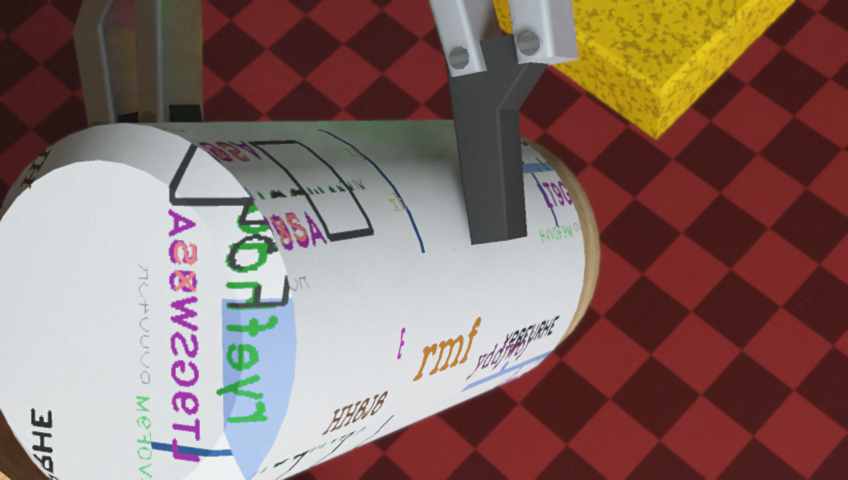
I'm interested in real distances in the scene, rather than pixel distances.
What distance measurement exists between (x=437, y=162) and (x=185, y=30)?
7.0 cm

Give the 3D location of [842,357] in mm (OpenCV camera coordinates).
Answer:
(378, 106, 1213)

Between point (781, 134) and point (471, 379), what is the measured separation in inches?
43.34

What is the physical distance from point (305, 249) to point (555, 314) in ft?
0.356

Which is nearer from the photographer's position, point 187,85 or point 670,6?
point 187,85

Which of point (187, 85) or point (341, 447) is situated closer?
point (341, 447)

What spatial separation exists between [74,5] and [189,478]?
133.9cm

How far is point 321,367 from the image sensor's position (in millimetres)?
219

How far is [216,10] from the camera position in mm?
1455

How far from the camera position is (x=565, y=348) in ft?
4.069

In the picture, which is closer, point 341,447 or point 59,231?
point 59,231

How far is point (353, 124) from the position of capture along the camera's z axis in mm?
278

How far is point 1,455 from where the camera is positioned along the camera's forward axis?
29.6cm

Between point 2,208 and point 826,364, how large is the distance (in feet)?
3.532

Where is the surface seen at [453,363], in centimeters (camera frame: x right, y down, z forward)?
(0.6, 2.5, 26.9)

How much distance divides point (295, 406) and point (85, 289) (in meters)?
0.041

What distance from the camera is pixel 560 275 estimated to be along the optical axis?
31.0 cm

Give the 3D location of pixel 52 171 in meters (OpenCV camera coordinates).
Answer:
(-0.062, -0.011, 0.224)

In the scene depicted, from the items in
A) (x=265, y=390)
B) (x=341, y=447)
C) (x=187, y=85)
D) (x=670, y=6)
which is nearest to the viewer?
(x=265, y=390)

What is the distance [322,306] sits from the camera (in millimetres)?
218

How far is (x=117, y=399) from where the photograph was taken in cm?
22.1

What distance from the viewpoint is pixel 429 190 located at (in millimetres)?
264

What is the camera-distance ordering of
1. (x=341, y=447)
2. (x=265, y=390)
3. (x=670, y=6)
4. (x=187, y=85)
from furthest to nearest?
(x=670, y=6) > (x=187, y=85) > (x=341, y=447) > (x=265, y=390)
